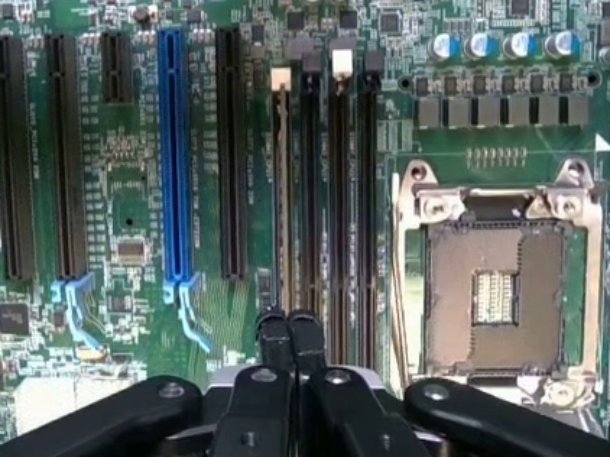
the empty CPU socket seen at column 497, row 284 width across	1.9 inches
